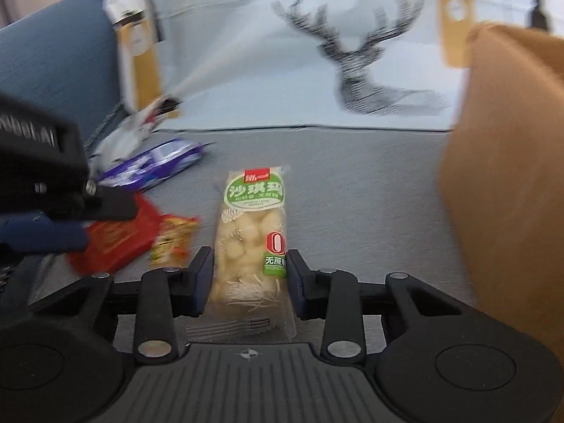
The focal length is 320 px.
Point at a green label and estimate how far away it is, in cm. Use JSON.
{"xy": [242, 195], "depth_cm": 16.1}
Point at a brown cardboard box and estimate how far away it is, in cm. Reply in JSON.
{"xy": [519, 166], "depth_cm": 11.6}
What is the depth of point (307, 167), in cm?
25.9
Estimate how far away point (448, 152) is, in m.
0.206
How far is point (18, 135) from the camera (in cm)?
6.4
